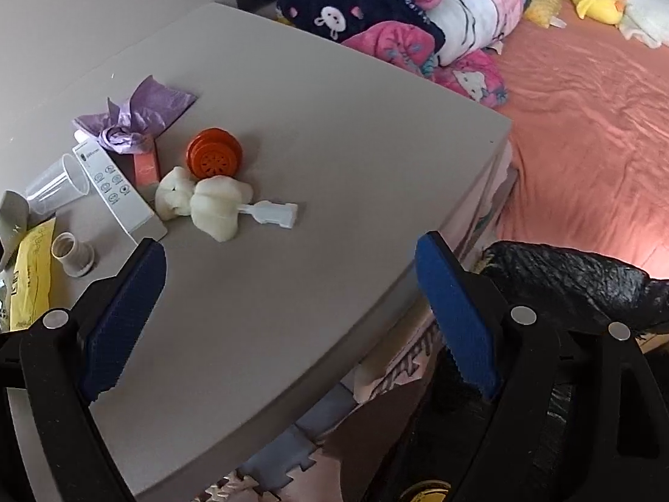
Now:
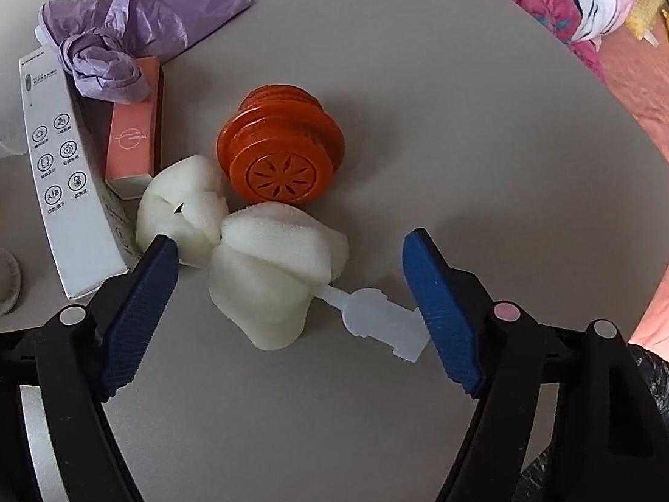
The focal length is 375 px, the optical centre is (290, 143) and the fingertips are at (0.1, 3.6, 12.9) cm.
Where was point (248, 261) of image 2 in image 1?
[204, 197]
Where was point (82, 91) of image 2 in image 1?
[119, 151]
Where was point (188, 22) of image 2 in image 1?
[163, 115]
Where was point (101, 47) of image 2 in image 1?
[122, 132]
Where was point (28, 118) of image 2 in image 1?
[89, 172]
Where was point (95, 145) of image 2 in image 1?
[129, 174]
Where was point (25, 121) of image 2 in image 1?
[87, 174]
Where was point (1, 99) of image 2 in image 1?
[70, 165]
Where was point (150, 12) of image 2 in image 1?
[142, 113]
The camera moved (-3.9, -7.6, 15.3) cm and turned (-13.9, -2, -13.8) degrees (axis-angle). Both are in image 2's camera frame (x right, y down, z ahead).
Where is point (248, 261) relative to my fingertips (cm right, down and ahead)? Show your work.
In image 1: (204, 197)
Lens distortion: small
Corrected for the turn = (204, 197) rotated by (13.9, 2, 13.8) degrees = (218, 86)
Disparity in y = 86 − 261 = -175 px
Pixels from centre = 86 − 143 = -57 px
Depth = (focal length × move down − pixels from centre × move ahead) / disparity = (375 × (-7.6) − (-57) × 15.3) / (-175) = (-2850 − (-872.1)) / (-175) = -1977.9 / (-175) = 11.3 cm
Right of the camera = (x − centre x) × depth / focal length = (248 − 290) × 11.3 / 375 = -1.3 cm
Down from the camera = (y − centre y) × depth / focal length = (261 − 143) × 11.3 / 375 = 3.6 cm
From the fingertips = (right, down, depth) − fingertips = (-1.3, 3.6, 11.3) − (0.1, 3.6, 12.9) = (-1.4, 0.0, -1.6) cm
If I closed now, would that point be between the fingertips? yes
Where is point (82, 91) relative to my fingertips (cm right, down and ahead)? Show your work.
In image 1: (119, 151)
Lens distortion: large, but it mostly cancels out here
Corrected for the turn = (119, 151) rotated by (13.9, 2, 13.8) degrees = (143, 19)
Disparity in y = 19 − 91 = -72 px
Pixels from centre = 19 − 143 = -124 px
Depth = (focal length × move down − pixels from centre × move ahead) / disparity = (375 × (-7.6) − (-124) × 15.3) / (-72) = (-2850 − (-1897.2)) / (-72) = -952.8 / (-72) = 13.2 cm
Right of the camera ≈ -8.3 cm
Down from the camera ≈ -2.1 cm
From the fingertips = (right, down, depth) − fingertips = (-8.3, -2.1, 13.2) − (0.1, 3.6, 12.9) = (-8.4, -5.7, 0.3) cm
If I closed now, would that point be between the fingertips? no
